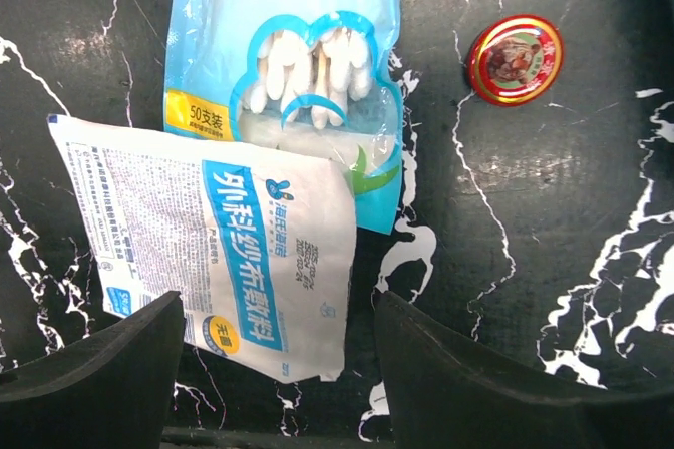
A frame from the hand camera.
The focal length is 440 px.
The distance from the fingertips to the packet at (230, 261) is 2.2 cm.
